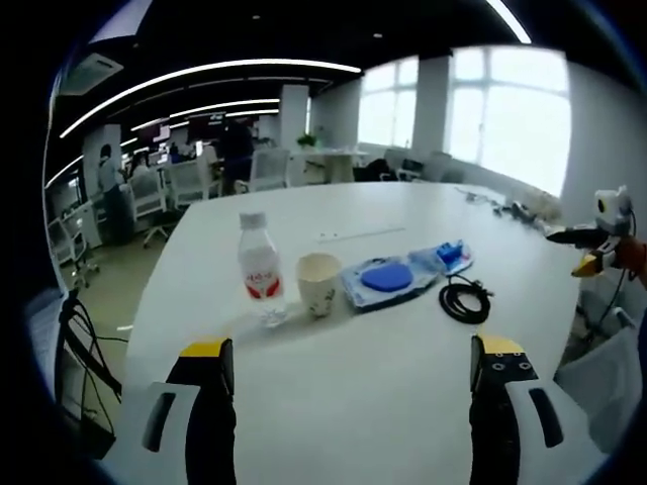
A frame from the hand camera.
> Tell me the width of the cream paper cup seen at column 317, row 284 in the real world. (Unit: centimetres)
Somewhere near 5.4cm.
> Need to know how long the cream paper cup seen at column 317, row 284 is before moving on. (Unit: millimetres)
Roughly 101mm at its longest.
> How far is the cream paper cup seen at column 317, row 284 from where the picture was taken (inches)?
That's 11.1in.
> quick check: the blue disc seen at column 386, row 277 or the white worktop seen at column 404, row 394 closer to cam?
Closer: the white worktop
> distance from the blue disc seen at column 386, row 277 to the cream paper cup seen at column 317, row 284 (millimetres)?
Estimated: 168mm.
